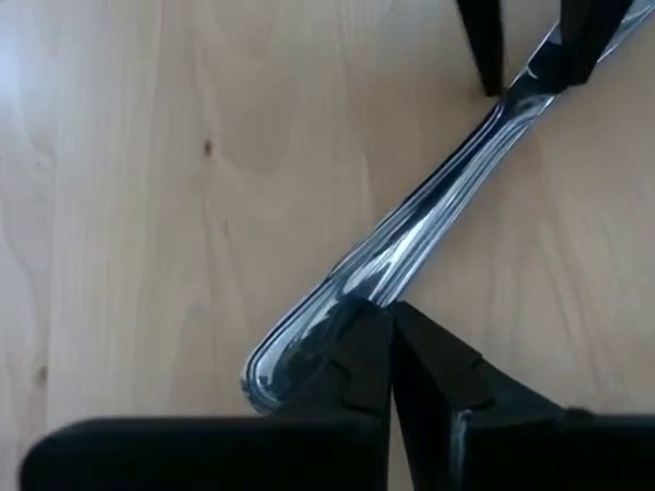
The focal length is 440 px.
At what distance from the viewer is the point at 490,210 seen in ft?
0.310

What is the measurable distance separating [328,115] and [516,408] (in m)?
0.082

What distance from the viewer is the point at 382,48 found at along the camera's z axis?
111mm

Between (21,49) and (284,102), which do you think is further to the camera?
(21,49)

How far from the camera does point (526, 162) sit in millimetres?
96

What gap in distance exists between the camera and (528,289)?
0.291 feet

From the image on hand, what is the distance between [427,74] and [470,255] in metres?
0.048

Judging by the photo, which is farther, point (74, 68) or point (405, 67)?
point (74, 68)

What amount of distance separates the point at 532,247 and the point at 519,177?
1.6cm

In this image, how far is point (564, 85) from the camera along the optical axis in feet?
0.333

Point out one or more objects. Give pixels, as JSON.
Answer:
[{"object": "wide handle", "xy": [313, 321]}]

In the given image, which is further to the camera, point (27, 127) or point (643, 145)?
point (27, 127)

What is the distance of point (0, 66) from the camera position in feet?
0.448

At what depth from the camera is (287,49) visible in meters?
0.117

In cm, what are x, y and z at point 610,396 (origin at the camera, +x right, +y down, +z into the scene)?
(5.5, 2.9, 8.2)

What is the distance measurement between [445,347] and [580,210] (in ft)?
0.145

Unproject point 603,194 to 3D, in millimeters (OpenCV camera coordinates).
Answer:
(59, -11, 90)

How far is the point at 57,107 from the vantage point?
0.425 feet
